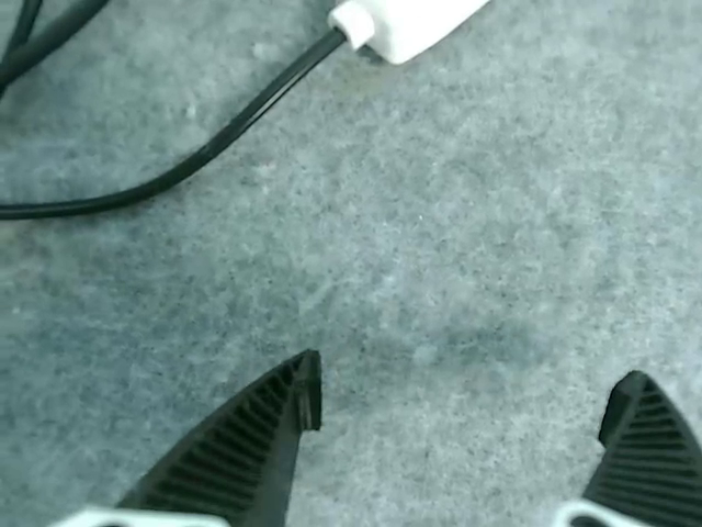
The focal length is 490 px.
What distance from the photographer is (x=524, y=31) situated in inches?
5.90

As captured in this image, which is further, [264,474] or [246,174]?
[246,174]

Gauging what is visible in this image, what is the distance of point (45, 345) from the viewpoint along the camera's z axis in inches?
5.18

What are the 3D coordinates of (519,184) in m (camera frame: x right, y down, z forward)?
(0.045, -0.023, 0.143)

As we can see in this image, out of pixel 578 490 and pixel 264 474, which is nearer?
pixel 264 474

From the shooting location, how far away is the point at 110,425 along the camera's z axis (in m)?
0.130

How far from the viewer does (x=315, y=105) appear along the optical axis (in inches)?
5.60

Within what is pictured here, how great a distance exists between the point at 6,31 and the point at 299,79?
3.36 inches

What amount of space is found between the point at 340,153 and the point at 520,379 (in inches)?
3.17

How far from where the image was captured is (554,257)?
0.459 ft

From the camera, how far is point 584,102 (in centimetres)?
14.8

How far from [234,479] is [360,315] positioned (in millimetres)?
61

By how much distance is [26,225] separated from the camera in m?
0.134

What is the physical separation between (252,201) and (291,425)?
0.212 ft

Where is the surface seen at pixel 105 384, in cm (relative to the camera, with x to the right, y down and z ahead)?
(-6.8, 3.2, 13.1)

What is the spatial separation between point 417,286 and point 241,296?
48 millimetres

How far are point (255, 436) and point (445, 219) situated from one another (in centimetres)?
7.9

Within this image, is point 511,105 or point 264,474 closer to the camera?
point 264,474

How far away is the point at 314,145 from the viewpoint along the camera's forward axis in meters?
0.140

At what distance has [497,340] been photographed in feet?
0.448

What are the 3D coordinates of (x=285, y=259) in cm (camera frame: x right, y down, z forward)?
(-2.1, -0.1, 13.6)
